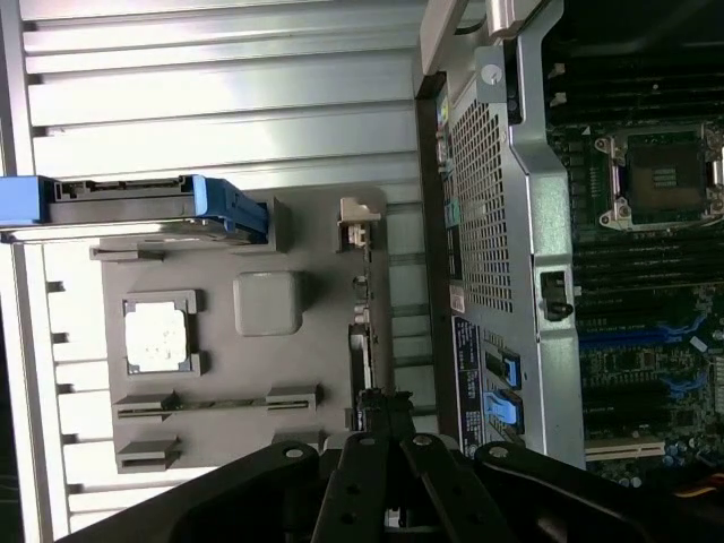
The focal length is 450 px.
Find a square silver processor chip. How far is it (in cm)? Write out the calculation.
Pixel: (156, 339)
Edges: (155, 303), (158, 371)
Span in pixels = √((158 − 155)² + (371 − 303)²) = 68 px
Physical span ≈ 5.0 cm
Distance = focal length × physical span / span in pixels = 450 × 5.0 / 68 = 33.1 cm
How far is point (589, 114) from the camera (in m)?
0.33
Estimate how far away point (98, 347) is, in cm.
34.6
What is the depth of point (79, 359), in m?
0.35
